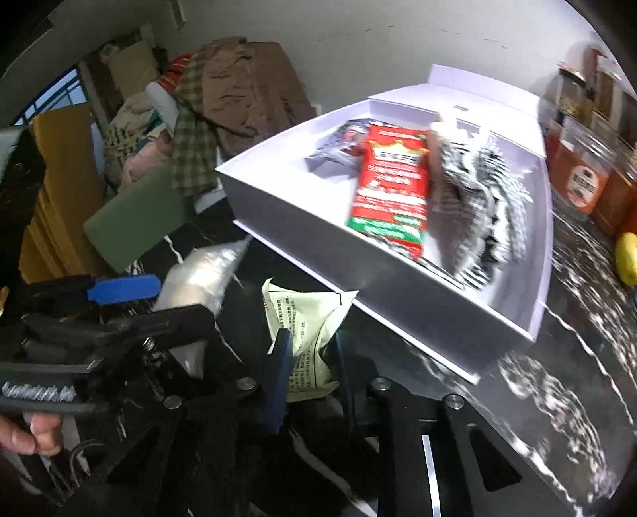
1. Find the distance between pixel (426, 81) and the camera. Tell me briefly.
About 393 millimeters.
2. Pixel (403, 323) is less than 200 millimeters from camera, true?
Yes
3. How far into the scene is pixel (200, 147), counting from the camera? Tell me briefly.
It's 556 millimeters away.
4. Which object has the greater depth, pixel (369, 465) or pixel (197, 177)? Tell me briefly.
Pixel (197, 177) lies farther out.
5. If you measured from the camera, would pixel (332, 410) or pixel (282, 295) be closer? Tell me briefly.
Should be pixel (332, 410).
